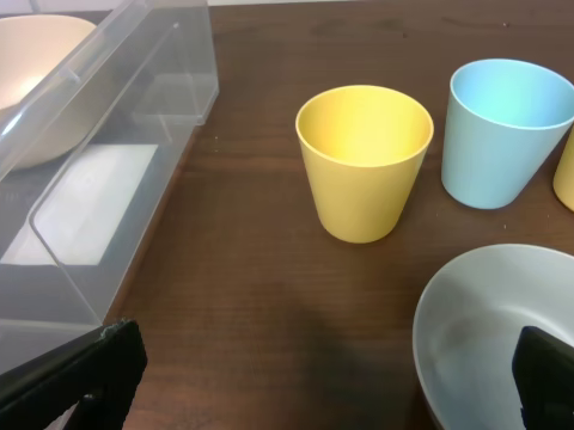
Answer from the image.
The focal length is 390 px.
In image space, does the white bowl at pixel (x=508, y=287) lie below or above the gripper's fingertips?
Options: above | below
above
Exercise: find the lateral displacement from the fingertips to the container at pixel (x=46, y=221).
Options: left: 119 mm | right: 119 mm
left: 119 mm
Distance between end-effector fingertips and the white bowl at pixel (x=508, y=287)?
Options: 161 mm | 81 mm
161 mm
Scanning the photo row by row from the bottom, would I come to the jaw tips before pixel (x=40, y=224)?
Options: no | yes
yes
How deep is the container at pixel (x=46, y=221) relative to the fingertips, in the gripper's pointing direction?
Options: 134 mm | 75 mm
75 mm
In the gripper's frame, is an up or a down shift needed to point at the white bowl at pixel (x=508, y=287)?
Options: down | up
down
